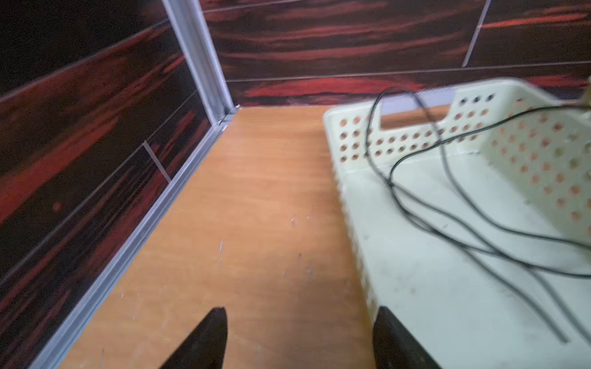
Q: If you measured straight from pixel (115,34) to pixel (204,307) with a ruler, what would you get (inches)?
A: 13.6 inches
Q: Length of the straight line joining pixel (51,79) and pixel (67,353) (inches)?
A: 10.0 inches
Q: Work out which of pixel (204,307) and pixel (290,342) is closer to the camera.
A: Pixel (290,342)
